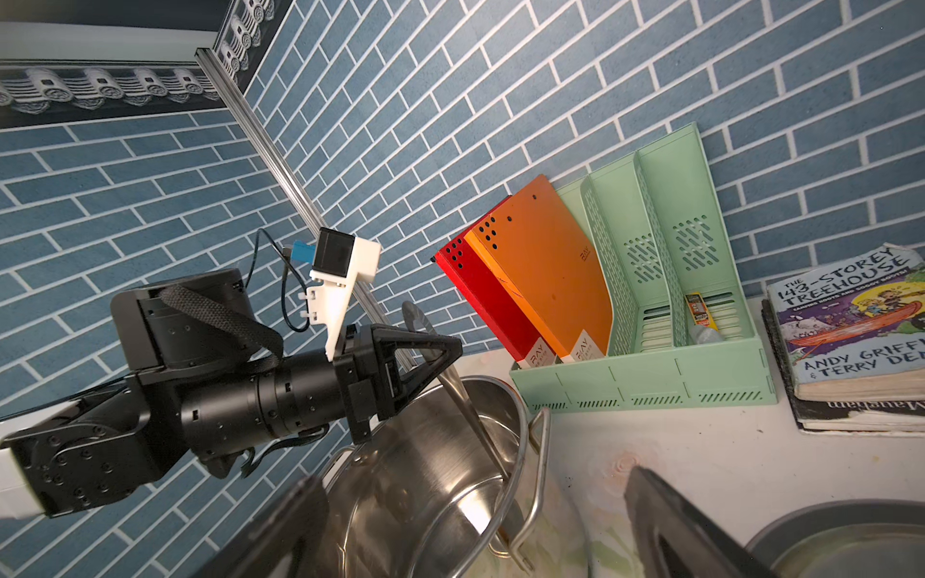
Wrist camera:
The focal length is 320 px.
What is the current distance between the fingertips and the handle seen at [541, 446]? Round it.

Around 19cm, I'd say.

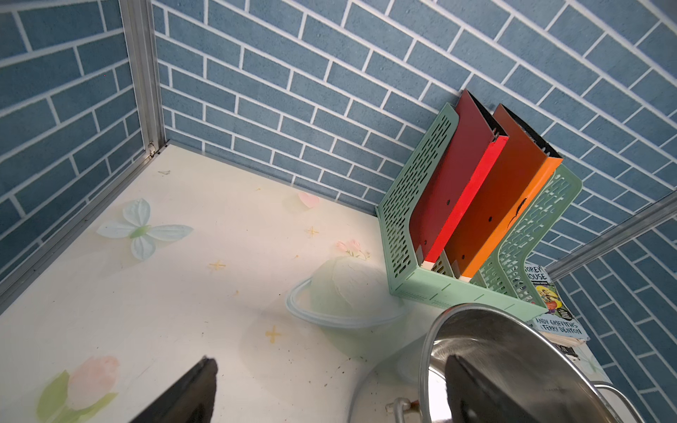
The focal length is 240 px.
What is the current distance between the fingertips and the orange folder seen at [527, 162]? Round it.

Around 38cm, I'd say.

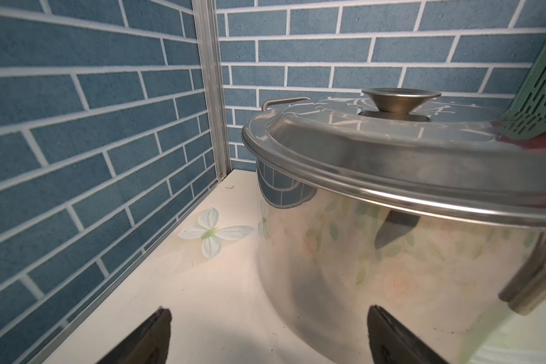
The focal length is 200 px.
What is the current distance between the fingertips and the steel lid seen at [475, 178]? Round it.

Around 11cm, I'd say.

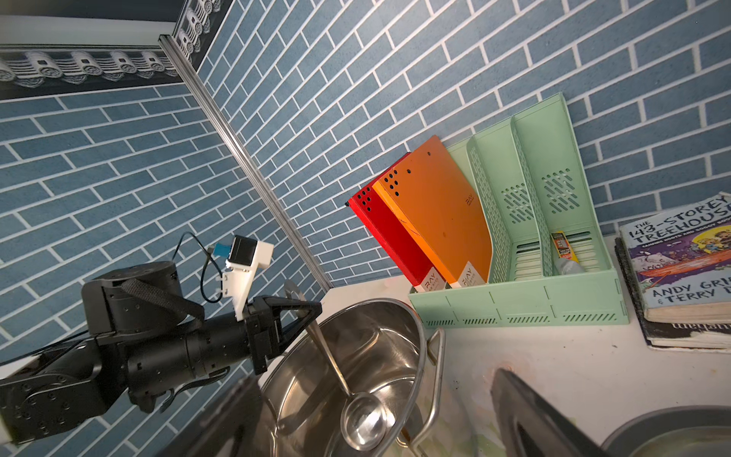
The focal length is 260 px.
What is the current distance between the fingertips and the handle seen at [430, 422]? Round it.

Around 17cm, I'd say.

